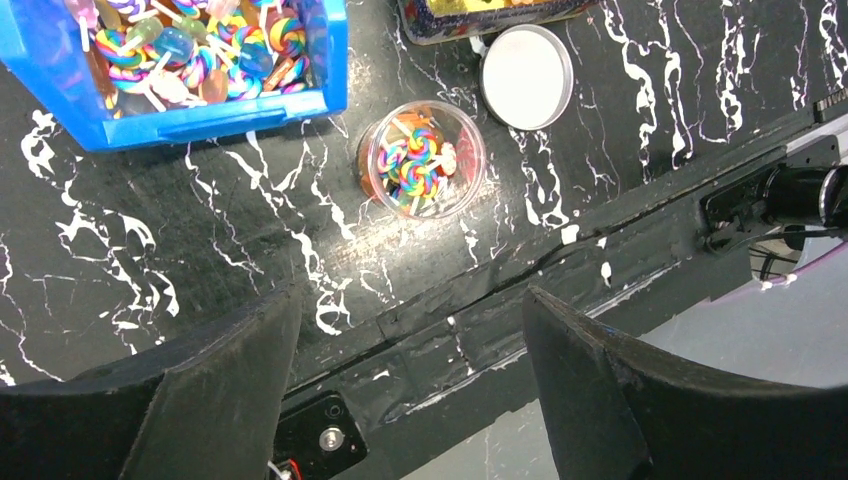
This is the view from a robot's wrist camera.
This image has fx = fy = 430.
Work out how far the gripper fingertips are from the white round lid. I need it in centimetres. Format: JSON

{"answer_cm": 29.0}

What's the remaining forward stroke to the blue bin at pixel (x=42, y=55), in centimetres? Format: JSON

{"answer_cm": 10.8}

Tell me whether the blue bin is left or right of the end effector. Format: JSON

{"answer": "left"}

